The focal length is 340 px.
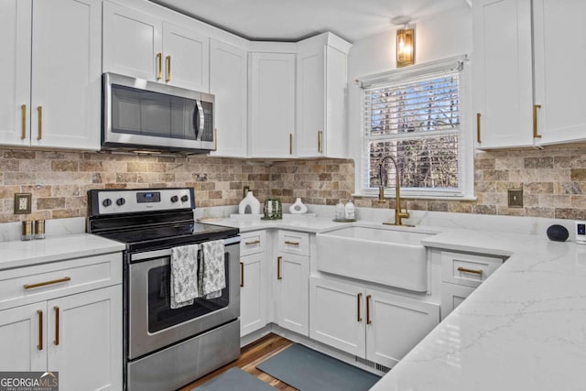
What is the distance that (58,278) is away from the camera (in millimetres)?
1641

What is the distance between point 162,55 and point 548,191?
2.67m

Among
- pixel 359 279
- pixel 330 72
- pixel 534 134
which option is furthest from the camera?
pixel 330 72

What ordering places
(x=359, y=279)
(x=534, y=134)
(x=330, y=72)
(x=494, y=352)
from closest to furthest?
(x=494, y=352), (x=534, y=134), (x=359, y=279), (x=330, y=72)

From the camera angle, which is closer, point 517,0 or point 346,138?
point 517,0

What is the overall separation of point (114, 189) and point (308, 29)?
194 centimetres

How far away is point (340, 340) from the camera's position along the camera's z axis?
93.3 inches

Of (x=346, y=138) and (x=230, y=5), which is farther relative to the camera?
(x=346, y=138)

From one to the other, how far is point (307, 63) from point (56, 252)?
2.30 m

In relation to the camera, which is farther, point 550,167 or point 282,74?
point 282,74

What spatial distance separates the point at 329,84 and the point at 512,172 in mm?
1517

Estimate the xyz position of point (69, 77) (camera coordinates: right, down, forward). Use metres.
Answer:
(-1.27, -0.67, 1.96)

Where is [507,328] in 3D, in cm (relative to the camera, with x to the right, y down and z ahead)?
(49, 30, 79)

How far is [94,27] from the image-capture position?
6.73 ft

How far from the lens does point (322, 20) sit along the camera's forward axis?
2.66 m

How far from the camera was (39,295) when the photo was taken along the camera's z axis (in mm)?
1595

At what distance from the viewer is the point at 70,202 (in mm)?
2213

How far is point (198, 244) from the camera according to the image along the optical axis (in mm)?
2146

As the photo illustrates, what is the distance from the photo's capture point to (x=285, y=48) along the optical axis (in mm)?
3027

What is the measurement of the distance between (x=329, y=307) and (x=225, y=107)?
175 centimetres

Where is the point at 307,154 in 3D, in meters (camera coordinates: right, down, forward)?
(0.12, -0.36, 2.98)

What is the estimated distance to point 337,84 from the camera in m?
2.98

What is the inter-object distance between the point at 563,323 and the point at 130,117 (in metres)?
2.27
